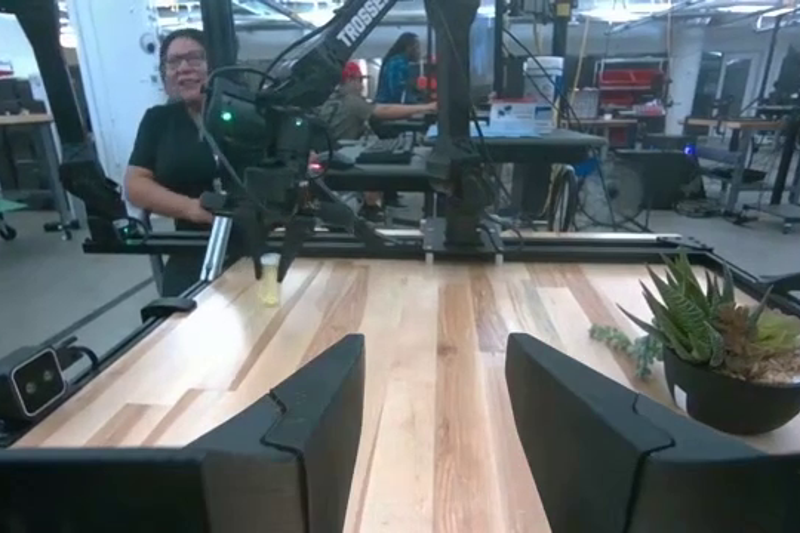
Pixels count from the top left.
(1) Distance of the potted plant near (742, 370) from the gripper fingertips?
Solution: around 350 millimeters
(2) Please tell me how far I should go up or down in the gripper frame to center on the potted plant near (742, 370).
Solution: down by 136 millimeters
